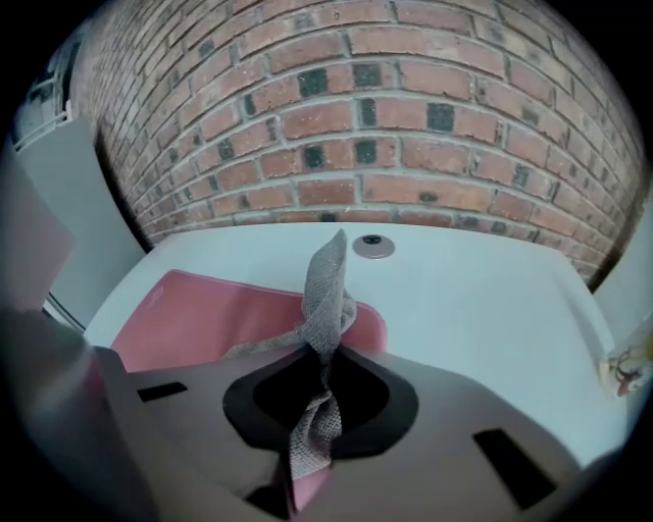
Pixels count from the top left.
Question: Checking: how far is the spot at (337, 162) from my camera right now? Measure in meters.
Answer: 0.221 meters.

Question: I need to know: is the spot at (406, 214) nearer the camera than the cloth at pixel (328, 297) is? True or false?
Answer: False.

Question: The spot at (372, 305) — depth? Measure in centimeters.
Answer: The depth is 13.9 centimeters.

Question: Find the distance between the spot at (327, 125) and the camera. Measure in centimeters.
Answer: 18.4 centimeters, roughly.

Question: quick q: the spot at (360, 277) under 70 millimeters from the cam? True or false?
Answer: False.

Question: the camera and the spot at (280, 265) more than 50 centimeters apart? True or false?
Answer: False.

